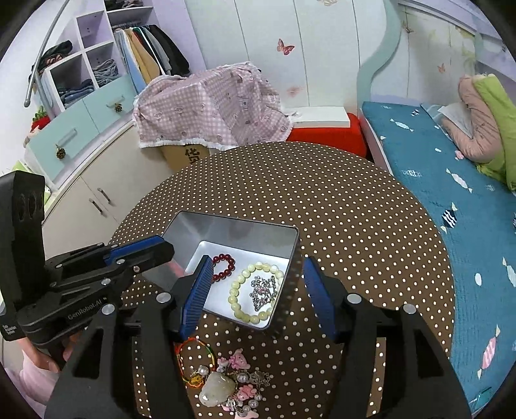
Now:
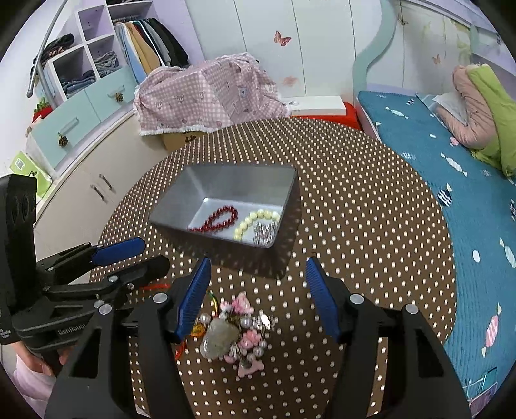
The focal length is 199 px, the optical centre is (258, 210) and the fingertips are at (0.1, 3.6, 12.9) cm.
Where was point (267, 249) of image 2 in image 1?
[264, 326]
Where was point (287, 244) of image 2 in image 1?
[286, 302]
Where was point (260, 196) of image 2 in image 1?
[258, 245]
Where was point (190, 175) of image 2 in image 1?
[184, 222]
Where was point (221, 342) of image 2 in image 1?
[218, 393]
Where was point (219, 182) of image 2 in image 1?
[215, 228]
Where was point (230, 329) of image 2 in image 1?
[227, 383]
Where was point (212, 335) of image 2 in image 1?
[210, 387]
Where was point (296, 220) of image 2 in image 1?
[296, 275]
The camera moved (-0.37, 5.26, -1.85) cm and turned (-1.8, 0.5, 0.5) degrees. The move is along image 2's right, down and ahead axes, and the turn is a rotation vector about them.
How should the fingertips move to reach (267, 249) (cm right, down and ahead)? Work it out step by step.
In image 1: (264, 326)
Lens distortion: too large to triangulate
Estimated depth ≈ 14.4 cm
Right of the camera = (x − centre x) × depth ÷ focal length = (267 − 258) × 14.4 ÷ 199 = 0.7 cm
Down from the camera = (y − centre y) × depth ÷ focal length = (249 − 210) × 14.4 ÷ 199 = 2.8 cm
Offset = (right, down, depth) − fingertips = (0.7, 2.8, 14.4) − (0.1, 3.6, 12.9) = (0.6, -0.8, 1.5) cm
Would the fingertips close on that exact spot? no
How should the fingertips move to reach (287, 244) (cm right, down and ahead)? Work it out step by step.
In image 1: (286, 302)
Lens distortion: too large to triangulate
Estimated depth ≈ 18.4 cm
Right of the camera = (x − centre x) × depth ÷ focal length = (287 − 258) × 18.4 ÷ 199 = 2.7 cm
Down from the camera = (y − centre y) × depth ÷ focal length = (244 − 210) × 18.4 ÷ 199 = 3.1 cm
Offset = (right, down, depth) − fingertips = (2.7, 3.1, 18.4) − (0.1, 3.6, 12.9) = (2.6, -0.5, 5.5) cm
Would the fingertips close on that exact spot? no
